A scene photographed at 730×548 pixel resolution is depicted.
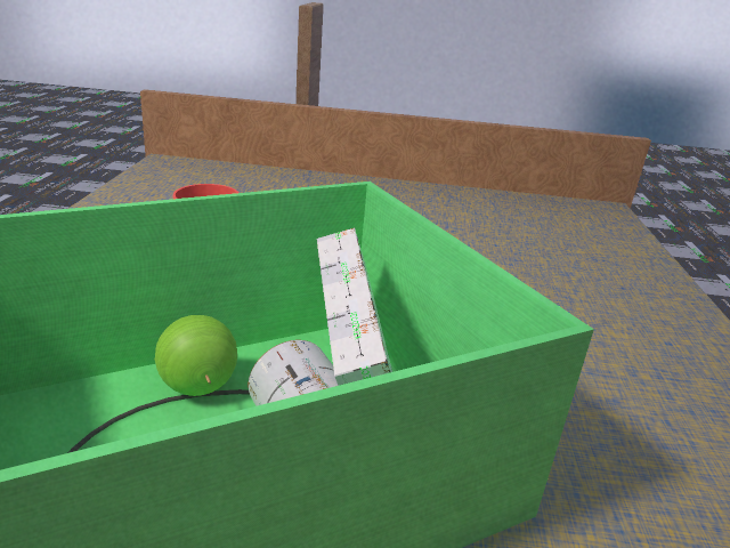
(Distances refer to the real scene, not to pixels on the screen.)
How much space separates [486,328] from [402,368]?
15.0 centimetres

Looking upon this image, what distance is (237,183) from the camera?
3.559ft

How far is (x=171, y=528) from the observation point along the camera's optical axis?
0.29m

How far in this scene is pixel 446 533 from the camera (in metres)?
0.41

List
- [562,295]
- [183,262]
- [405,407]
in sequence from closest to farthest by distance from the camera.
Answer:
[405,407], [183,262], [562,295]

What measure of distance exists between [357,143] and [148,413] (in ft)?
2.50

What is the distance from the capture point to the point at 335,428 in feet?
1.03

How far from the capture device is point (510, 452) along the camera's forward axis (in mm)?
404

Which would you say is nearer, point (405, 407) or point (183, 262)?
point (405, 407)

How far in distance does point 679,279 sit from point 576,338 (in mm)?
590

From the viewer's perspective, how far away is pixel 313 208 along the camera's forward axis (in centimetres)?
58.9

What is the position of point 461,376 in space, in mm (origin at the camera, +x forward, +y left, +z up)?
(343, -55, -58)

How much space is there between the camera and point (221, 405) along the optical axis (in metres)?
0.54

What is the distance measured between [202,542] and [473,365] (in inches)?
6.86

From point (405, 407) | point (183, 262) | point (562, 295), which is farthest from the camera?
point (562, 295)

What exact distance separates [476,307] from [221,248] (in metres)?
0.24

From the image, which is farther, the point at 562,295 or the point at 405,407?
the point at 562,295

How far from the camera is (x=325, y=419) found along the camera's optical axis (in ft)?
1.00

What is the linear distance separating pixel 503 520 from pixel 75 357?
39.4 cm

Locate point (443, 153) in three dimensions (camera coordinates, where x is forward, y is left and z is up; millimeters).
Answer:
(1153, -150, 232)

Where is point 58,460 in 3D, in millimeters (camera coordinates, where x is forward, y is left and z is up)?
(247, 129, -79)

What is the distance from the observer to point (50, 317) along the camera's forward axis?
0.51 metres
